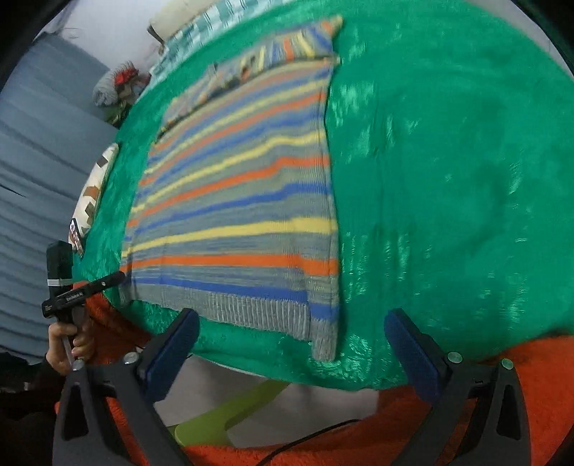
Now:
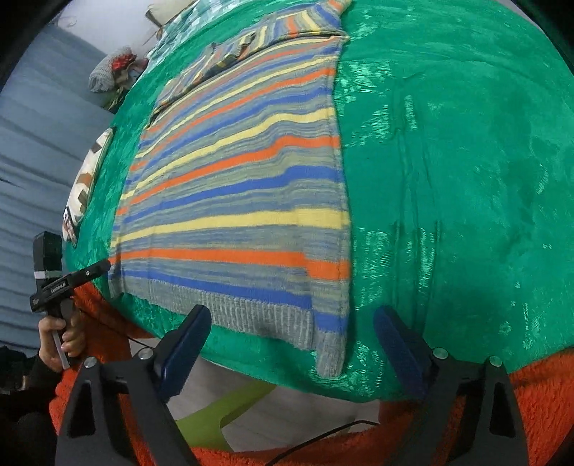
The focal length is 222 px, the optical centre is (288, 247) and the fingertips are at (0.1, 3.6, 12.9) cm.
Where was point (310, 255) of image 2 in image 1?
[305, 256]
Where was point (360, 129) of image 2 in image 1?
[347, 148]
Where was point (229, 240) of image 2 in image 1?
[236, 247]
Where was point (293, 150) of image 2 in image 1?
[290, 168]
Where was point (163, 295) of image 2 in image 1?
[175, 298]
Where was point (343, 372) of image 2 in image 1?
[337, 359]
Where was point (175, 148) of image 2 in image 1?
[184, 165]
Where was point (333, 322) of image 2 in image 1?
[325, 312]
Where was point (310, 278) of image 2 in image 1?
[306, 276]
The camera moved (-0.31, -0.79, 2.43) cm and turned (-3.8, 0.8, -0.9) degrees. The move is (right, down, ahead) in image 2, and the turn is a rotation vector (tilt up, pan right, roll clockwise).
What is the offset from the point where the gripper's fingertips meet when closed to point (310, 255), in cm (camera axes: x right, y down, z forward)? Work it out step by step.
Same point in image 1: (305, 256)
Lens distortion: small
Without the rotation = (305, 256) rotated by (3.8, -0.8, 0.9) degrees = (302, 242)
Disparity in y = 242 − 255 = -13 px
Pixels from centre = 242 − 247 = -5 px
Depth = (focal length × move down − pixels from centre × move ahead) ÷ disparity = (222 × (-0.79) − (-5) × 2.43) ÷ (-13) = (-175.38 − (-12.15)) ÷ (-13) = -163.23 ÷ (-13) = 12.6 cm
Right of the camera = (x − centre x) × depth ÷ focal length = (310 − 288) × 12.6 ÷ 222 = 1.2 cm
Down from the camera = (y − centre y) × depth ÷ focal length = (255 − 247) × 12.6 ÷ 222 = 0.5 cm
Offset = (right, down, depth) − fingertips = (1.2, 0.5, 12.6) − (0.1, 3.6, 12.9) = (1.1, -3.1, -0.3) cm
Would closing now pinch that exact spot? no
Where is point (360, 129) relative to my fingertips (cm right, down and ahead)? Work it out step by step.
Same point in image 1: (347, 148)
Lens distortion: too large to triangulate
Depth by eye ≈ 12.9 cm
Right of the camera ≈ 4.9 cm
Down from the camera ≈ -7.9 cm
Offset = (right, down, depth) − fingertips = (4.9, -7.9, 12.9) − (0.1, 3.6, 12.9) = (4.8, -11.5, 0.0) cm
Would closing now pinch that exact spot? no
